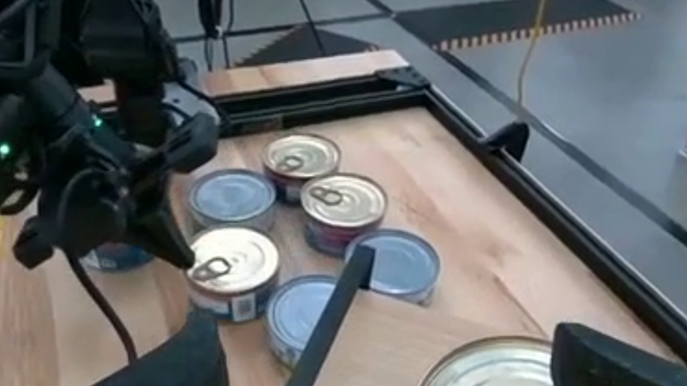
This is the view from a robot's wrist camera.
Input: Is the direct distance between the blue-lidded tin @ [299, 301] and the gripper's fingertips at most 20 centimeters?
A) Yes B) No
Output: B)
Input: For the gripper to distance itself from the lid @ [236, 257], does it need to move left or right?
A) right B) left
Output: A)
